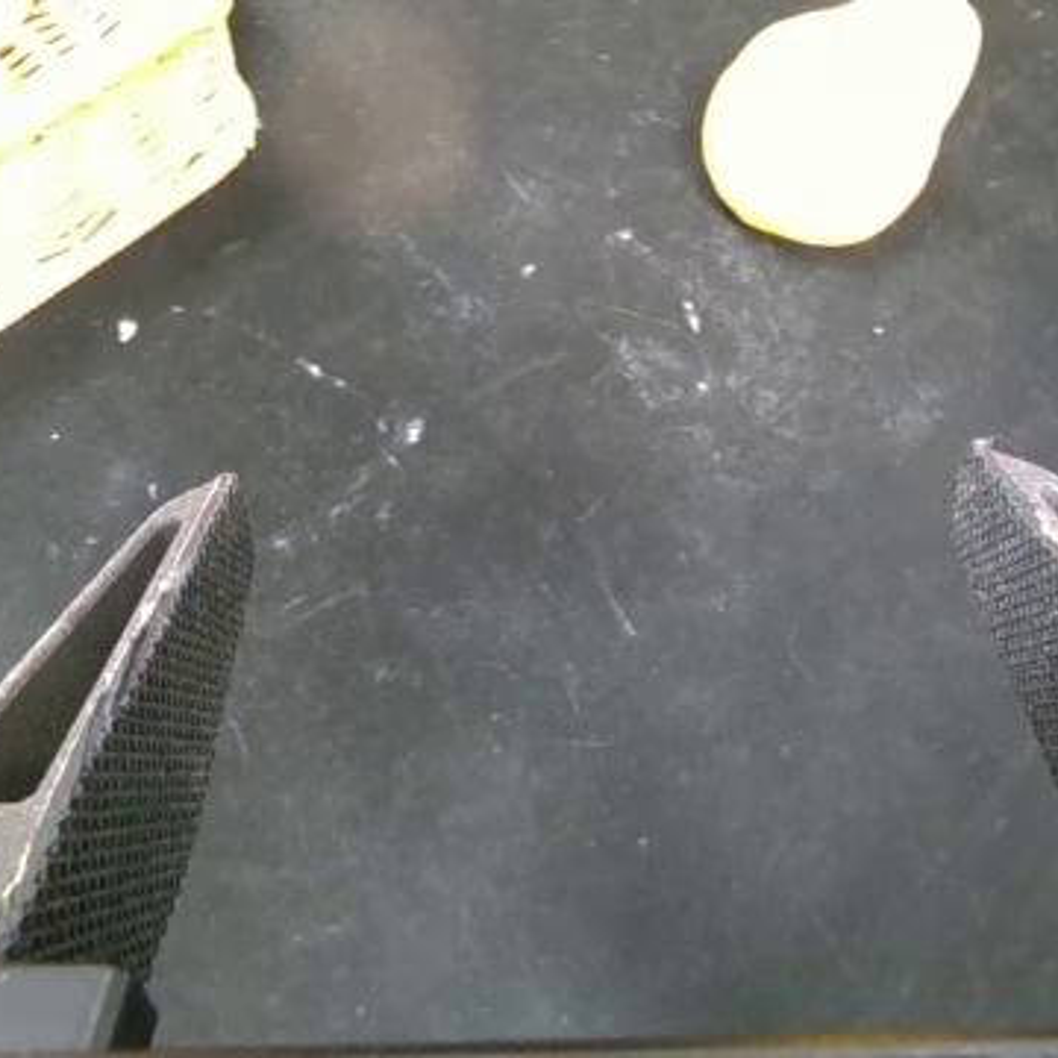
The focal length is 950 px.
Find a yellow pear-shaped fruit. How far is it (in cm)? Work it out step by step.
Pixel: (841, 86)
Opposite edges: (736, 61), (938, 148)
Size in the image = √((938 - 736)² + (148 - 61)²) = 220 px
Physical size ≈ 7.1 cm
Depth = focal length × physical size / size in the image = 950 × 7.1 / 220 = 30.7 cm
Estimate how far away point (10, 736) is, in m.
0.081
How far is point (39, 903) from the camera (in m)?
0.068
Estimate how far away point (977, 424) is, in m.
0.319
